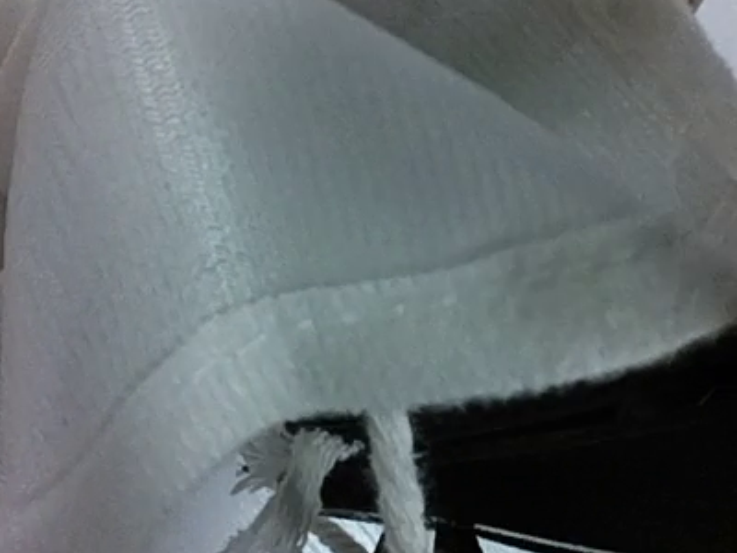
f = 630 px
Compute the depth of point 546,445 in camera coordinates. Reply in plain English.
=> Around 3.2 in.
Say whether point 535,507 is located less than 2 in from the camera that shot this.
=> nope
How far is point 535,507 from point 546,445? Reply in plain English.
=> Roughly 0.4 in in a straight line.
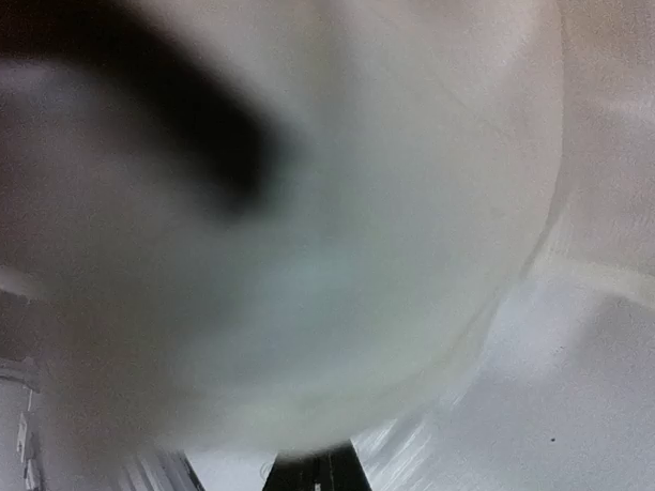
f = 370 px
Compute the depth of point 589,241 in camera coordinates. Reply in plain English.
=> Around 4.2 in.
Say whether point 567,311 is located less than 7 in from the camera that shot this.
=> yep
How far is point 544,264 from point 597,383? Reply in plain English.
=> Roughly 1.8 in in a straight line.
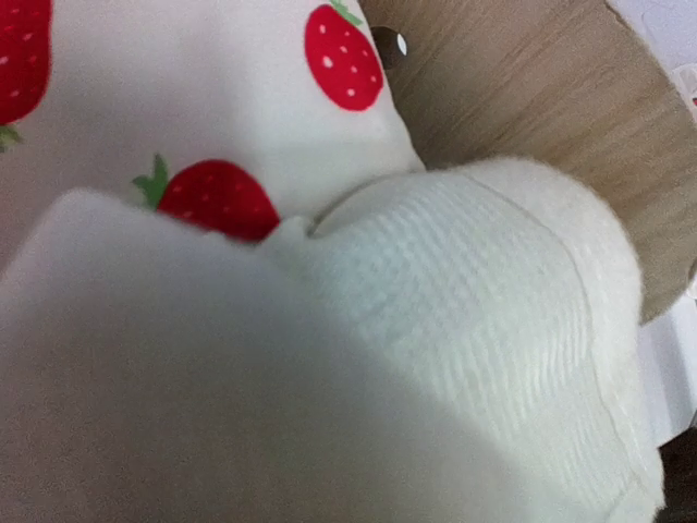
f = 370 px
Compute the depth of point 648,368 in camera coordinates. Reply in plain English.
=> Around 9.5 in.
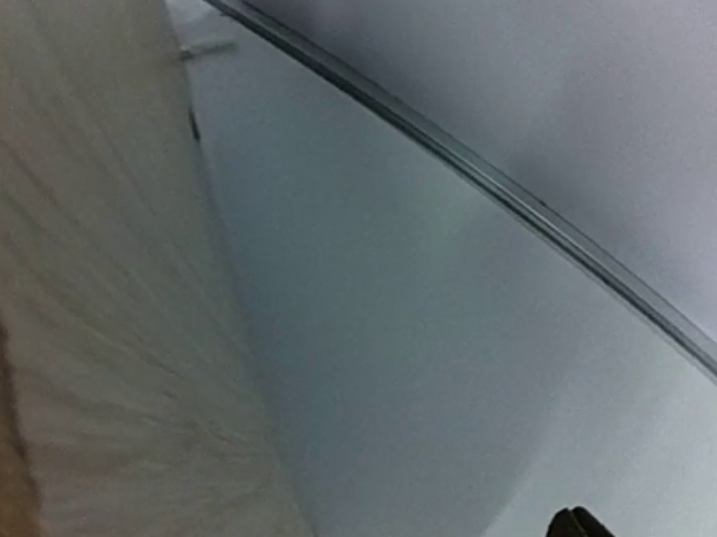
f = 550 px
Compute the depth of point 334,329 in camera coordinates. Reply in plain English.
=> Around 11.8 in.
